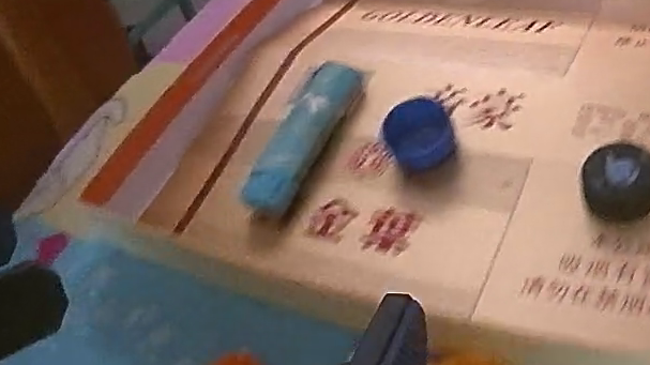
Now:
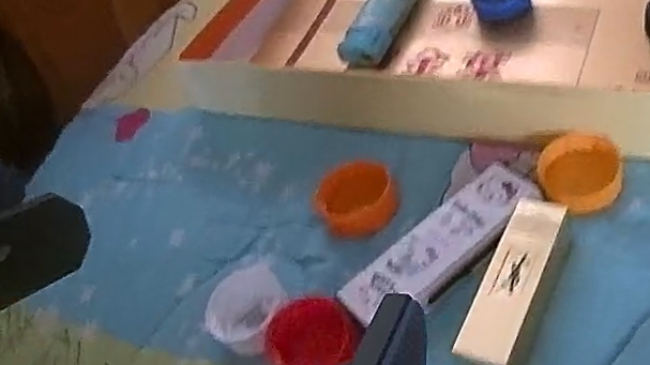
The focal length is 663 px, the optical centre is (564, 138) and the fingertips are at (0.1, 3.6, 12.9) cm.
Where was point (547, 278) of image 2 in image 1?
out of view
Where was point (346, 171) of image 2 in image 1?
out of view
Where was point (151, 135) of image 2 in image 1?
[69, 265]
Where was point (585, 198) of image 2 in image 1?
out of view
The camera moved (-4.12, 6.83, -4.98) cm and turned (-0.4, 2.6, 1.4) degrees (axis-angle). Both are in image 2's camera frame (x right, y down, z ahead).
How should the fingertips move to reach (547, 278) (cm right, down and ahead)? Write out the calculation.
Match in image 1: out of view, so can't triangulate
Depth by eye ~ 20.2 cm
Right of the camera = (x - centre x) * depth / focal length = (547 - 564) * 20.2 / 663 = -0.5 cm
Down from the camera = (y - centre y) * depth / focal length = (278 - 138) * 20.2 / 663 = 4.3 cm
Offset = (right, down, depth) - fingertips = (-0.5, 4.3, 20.2) - (0.1, 3.6, 12.9) = (-0.6, 0.7, 7.3) cm
Between the fingers? no
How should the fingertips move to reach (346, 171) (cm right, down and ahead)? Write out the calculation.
Match in image 1: out of view, so can't triangulate
Depth by eye ~ 24.4 cm
Right of the camera ~ -8.4 cm
Down from the camera ~ 1.3 cm
Offset = (right, down, depth) - fingertips = (-8.4, 1.3, 24.4) - (0.1, 3.6, 12.9) = (-8.5, -2.3, 11.5) cm
Between the fingers? no
